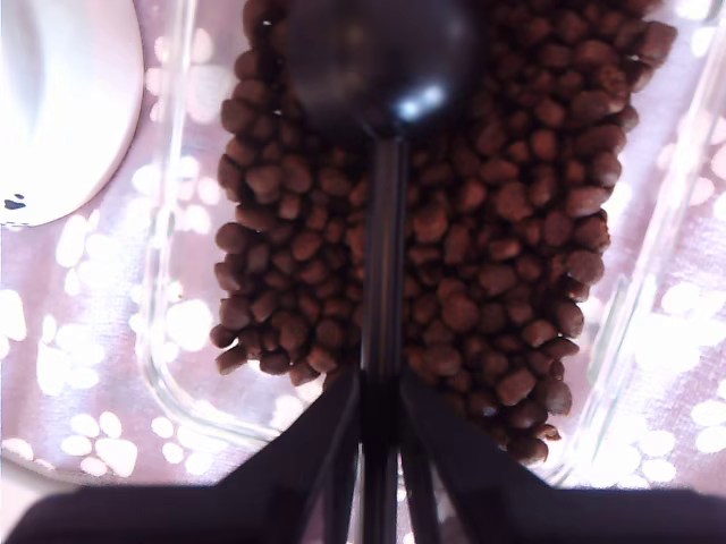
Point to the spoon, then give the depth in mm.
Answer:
(380, 68), 104 mm

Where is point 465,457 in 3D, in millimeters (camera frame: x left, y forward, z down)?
(-16, 86, 30)

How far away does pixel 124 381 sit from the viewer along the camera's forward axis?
0.21 meters

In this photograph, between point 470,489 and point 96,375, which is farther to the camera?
point 96,375

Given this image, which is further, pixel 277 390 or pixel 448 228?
pixel 277 390

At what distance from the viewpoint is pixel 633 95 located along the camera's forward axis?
0.519 feet

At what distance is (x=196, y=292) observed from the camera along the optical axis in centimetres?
19.5

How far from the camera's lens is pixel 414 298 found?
5.78 inches

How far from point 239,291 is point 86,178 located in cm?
8.0

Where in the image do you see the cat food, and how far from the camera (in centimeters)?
(499, 227), 13.6 centimeters

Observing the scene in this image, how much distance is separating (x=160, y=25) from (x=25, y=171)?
6.6 centimetres

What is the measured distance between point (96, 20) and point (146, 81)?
0.02 m

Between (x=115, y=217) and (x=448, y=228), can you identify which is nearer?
(x=448, y=228)

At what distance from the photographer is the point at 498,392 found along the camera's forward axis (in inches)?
5.17

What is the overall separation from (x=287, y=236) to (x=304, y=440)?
0.07 m

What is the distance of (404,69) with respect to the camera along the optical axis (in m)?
0.10

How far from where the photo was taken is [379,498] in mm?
118

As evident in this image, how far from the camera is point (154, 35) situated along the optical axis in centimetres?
17.6

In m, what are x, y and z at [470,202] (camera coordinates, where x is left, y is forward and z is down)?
(-0.026, 0.135, -0.019)
